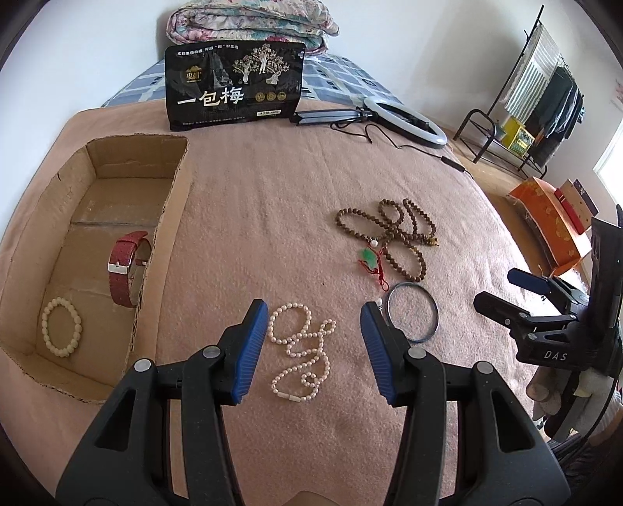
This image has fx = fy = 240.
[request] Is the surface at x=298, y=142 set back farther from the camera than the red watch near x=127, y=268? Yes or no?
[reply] yes
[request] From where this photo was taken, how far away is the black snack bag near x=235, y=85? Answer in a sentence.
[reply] The z-distance from the camera to the black snack bag near x=235, y=85 is 31.5 cm.
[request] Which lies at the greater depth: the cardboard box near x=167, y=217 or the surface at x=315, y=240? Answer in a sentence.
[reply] Seen from the camera, of the cardboard box near x=167, y=217 and the surface at x=315, y=240 the further one is the surface at x=315, y=240.
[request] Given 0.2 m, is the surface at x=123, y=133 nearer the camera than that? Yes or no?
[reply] no
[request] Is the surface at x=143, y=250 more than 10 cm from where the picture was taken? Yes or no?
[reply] yes
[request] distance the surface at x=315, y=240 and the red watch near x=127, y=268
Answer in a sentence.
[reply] A string stretched from the surface at x=315, y=240 to the red watch near x=127, y=268 would measure 18.3 cm.
